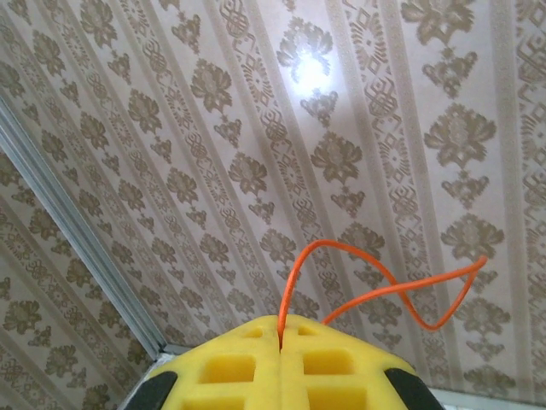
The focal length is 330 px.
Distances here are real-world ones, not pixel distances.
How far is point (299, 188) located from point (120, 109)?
0.323 metres

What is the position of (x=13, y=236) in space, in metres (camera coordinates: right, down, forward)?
(-0.534, 0.064, 0.670)

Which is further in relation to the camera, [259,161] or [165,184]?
[165,184]

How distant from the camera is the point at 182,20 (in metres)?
0.420

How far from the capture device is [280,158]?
468 mm

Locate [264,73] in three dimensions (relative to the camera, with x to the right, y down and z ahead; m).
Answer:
(-0.014, -0.163, 0.414)

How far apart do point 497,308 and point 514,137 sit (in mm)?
242

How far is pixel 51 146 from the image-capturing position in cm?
66.9

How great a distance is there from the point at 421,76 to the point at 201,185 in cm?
36.3

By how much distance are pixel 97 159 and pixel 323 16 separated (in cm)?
49.5

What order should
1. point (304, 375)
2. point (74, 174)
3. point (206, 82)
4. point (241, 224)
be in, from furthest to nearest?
point (74, 174) → point (241, 224) → point (206, 82) → point (304, 375)

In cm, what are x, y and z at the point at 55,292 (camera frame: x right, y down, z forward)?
(-48.5, 19.3, 72.7)

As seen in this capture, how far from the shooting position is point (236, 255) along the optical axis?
2.014ft

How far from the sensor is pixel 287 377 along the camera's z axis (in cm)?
6.2

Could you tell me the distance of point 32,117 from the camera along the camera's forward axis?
644mm

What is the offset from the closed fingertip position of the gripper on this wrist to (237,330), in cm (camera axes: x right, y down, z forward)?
(-1.0, -0.5, -1.2)

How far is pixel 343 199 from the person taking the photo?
1.506 feet

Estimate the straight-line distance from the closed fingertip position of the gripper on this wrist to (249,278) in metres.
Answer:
0.553

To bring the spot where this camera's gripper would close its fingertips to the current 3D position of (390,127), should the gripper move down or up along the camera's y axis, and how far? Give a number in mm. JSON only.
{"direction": "up", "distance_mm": 125}

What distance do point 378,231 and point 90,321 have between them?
70.9 centimetres

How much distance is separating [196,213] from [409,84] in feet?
1.325

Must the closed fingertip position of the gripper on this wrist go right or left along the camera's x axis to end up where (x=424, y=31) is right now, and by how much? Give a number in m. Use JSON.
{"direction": "right", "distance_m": 0.145}

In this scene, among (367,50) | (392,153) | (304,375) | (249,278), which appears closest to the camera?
(304,375)

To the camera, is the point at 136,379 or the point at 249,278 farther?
the point at 136,379

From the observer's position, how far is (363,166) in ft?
1.386

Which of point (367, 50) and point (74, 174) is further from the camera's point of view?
point (74, 174)

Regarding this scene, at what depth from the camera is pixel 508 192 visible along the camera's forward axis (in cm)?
36.7
